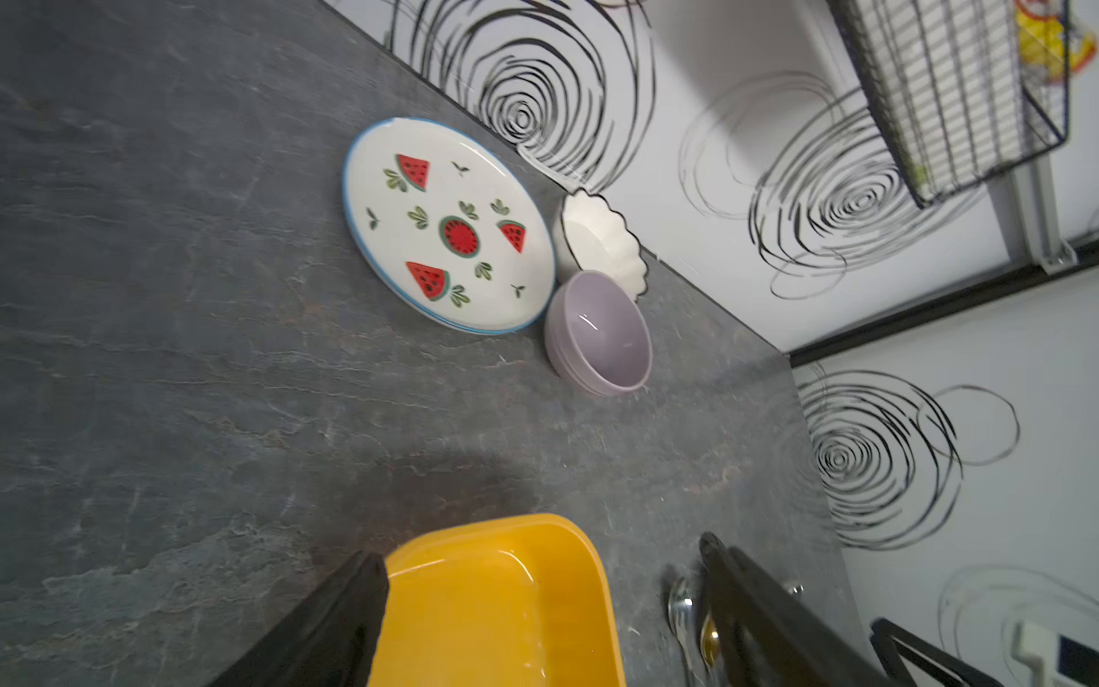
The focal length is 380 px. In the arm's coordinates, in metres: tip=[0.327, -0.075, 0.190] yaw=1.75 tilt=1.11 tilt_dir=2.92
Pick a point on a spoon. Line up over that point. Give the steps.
Spoon: at (681, 604)
Going straight down, the gripper lands at: (346, 570)
Gap right in the image ~ 0.314 m
Gap up in the image ~ -0.026 m
Image right, in the arm's axes = (cos(yaw), sin(yaw)) = (cos(1.75), sin(1.75)) = (-0.178, 0.984)
Image up, in the arm's axes = (-sin(yaw), cos(yaw)) = (-0.984, -0.178)
Move = gap right * image right + gap up * image up = 0.314 * (-0.178, 0.984) + (-0.026) * (-0.984, -0.178) = (-0.030, 0.314) m
Goal = tip + move = (0.327, -0.075) + (-0.030, 0.314) = (0.297, 0.239) m
Distance to move = sqrt((-0.030)**2 + 0.314**2) = 0.315 m
Lined up to begin with (within 0.02 m)? 0.315 >= 0.02, so no
